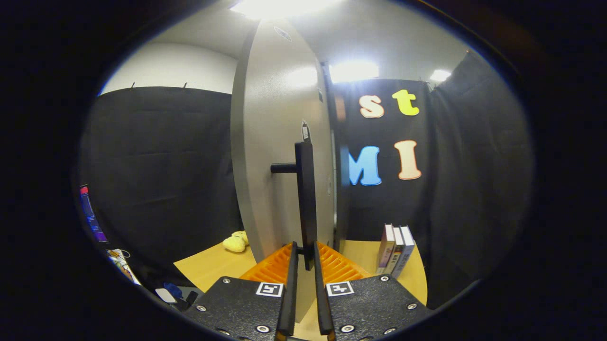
Q: Which is closer: the wooden table at (208,270), the spot at (228,148)?
A: wooden table at (208,270)
Q: Locate the yellow plush toy and estimate the distance from the camera (cm).
A: (235,243), 69 centimeters
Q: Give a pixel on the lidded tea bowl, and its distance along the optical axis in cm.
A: not in this picture
Q: I wonder if the spot at (363,203) is further away from the camera than the spot at (334,134).
A: yep
Q: Please give distance of the spot at (406,224) from the spot at (195,162). (in cm) No need to be exact.
A: 158
